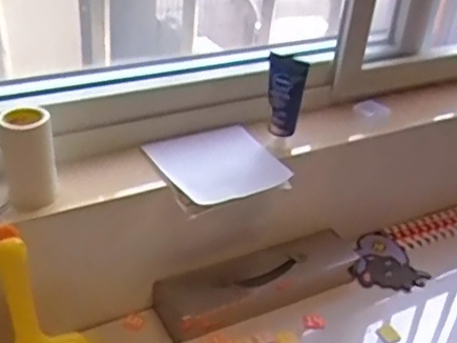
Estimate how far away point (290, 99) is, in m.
0.783
